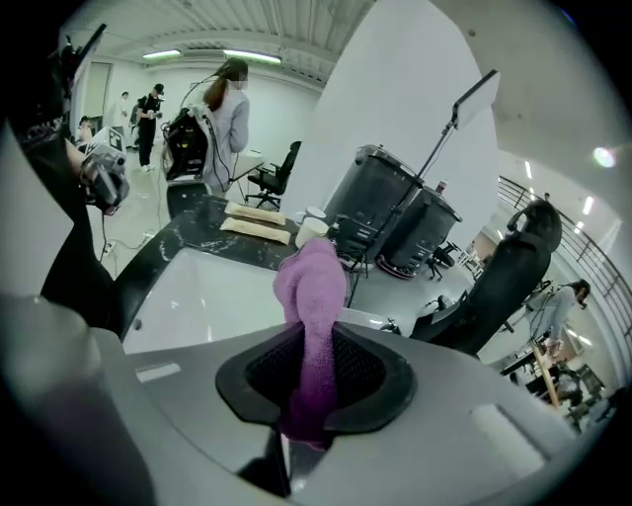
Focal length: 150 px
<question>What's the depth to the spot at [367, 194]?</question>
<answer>42.2in</answer>
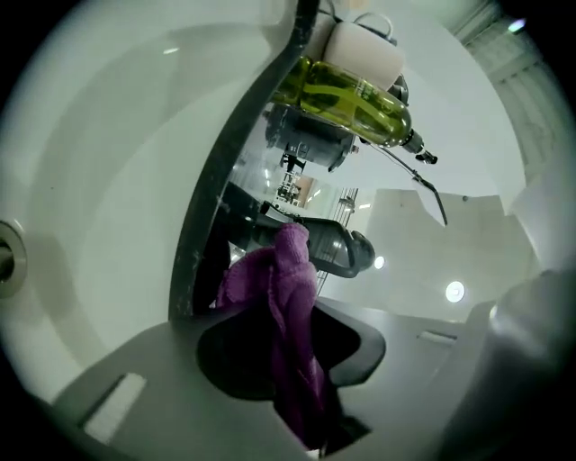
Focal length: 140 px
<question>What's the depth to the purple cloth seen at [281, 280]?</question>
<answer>3.4in</answer>
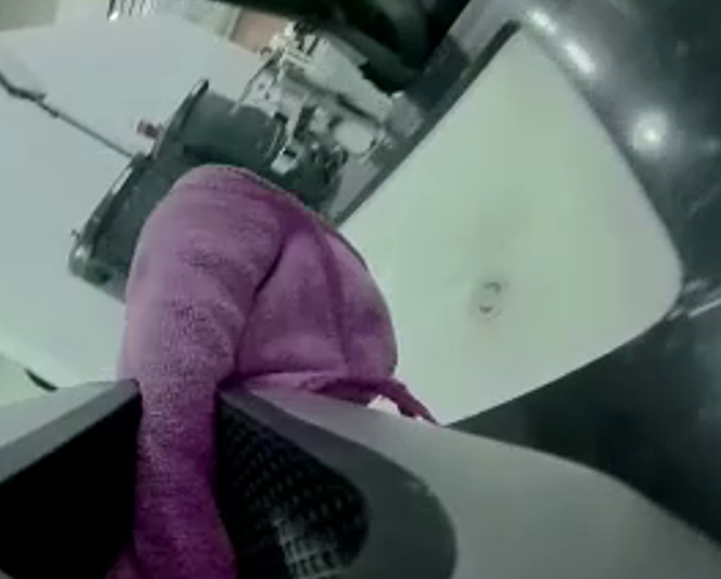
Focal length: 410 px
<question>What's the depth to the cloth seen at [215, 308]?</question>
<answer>4.1in</answer>
